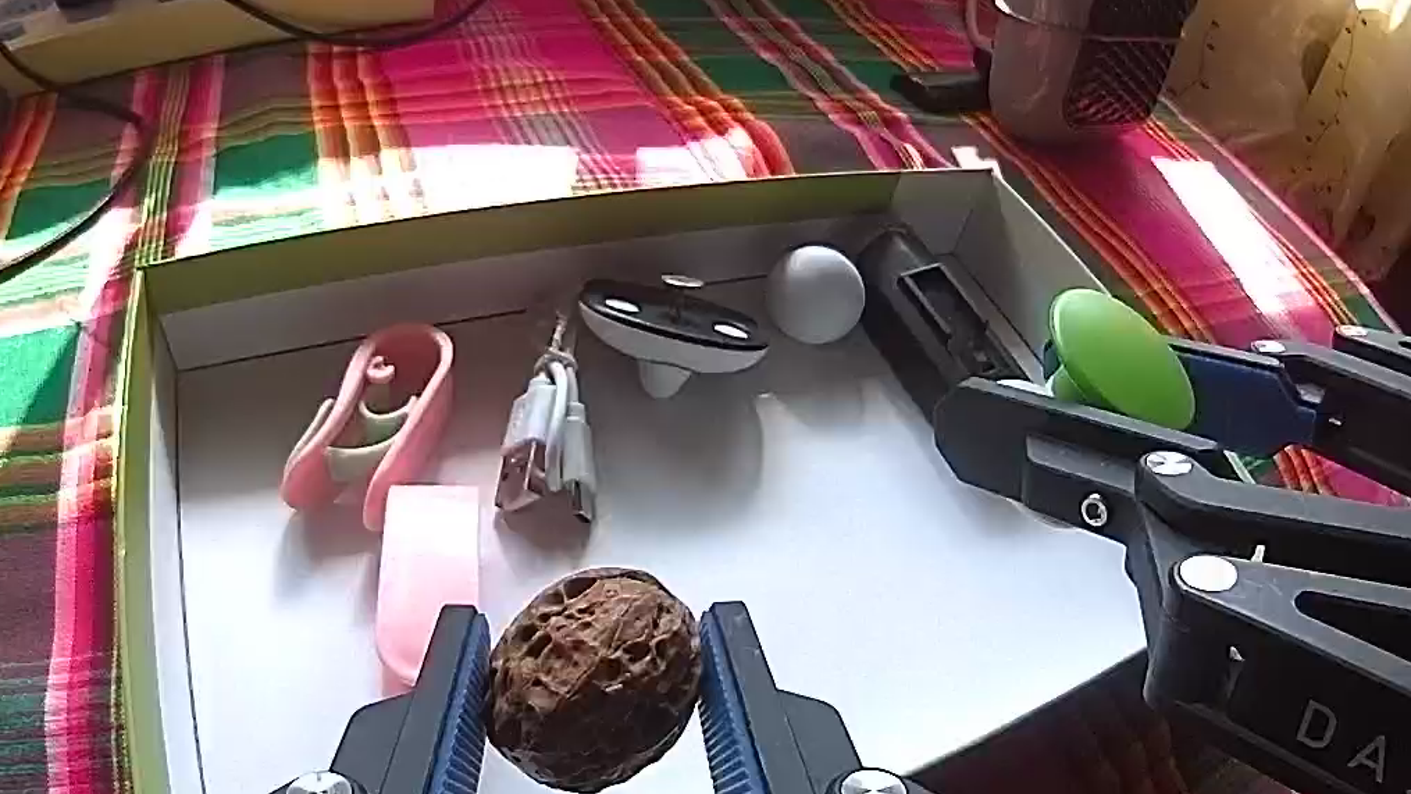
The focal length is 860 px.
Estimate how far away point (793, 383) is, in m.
0.215
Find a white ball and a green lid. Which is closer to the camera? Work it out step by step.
White ball: pixel (816, 298), depth ≈ 21.2 cm
Green lid: pixel (1118, 360), depth ≈ 12.4 cm
Comparison: 12.4 < 21.2
Closer: green lid
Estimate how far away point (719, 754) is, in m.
0.097
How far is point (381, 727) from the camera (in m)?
0.092
